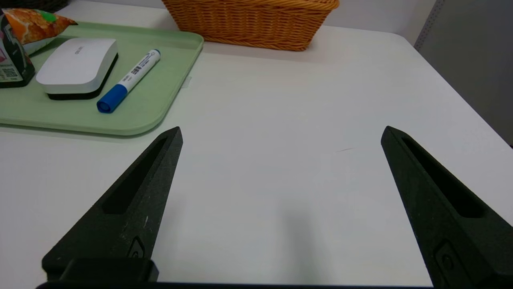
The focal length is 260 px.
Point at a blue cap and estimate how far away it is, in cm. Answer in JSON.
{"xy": [109, 101], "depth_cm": 27.5}
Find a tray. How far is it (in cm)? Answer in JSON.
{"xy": [29, 109], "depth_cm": 27.4}
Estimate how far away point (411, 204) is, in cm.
9.2
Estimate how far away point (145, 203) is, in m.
0.08
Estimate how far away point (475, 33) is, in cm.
58.9
